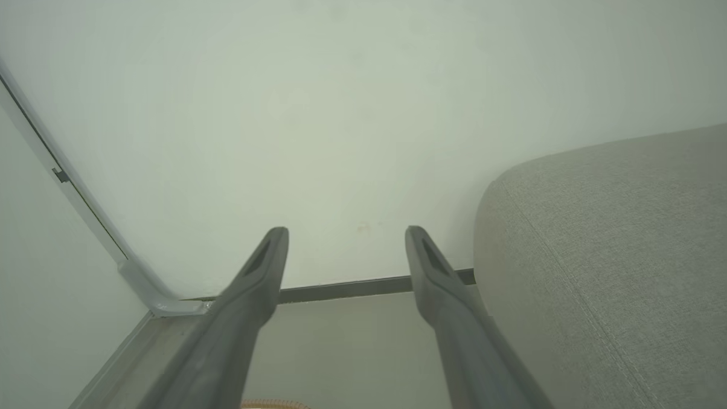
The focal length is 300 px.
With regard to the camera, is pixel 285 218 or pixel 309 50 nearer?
pixel 309 50

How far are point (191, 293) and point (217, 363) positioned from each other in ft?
2.988

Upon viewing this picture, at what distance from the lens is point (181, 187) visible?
2.113ft

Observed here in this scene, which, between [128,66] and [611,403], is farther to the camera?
[128,66]

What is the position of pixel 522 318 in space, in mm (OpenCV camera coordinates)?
(181, 130, 323)

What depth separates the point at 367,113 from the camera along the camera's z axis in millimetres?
535

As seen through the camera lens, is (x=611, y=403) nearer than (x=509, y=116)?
Yes

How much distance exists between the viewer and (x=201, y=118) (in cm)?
56.7

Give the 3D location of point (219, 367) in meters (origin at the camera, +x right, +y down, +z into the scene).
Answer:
(-0.031, 0.035, 0.059)

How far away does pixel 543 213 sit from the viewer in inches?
13.95

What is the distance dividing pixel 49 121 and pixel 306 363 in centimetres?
75.9

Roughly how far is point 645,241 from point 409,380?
0.441 meters

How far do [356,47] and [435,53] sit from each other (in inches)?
4.91

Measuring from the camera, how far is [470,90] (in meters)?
0.500

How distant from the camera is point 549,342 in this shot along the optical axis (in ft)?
0.877

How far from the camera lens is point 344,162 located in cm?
58.2

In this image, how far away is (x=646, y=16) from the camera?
42.1 cm

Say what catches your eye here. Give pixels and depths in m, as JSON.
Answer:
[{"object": "grey sofa", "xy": [623, 259], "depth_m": 0.254}]
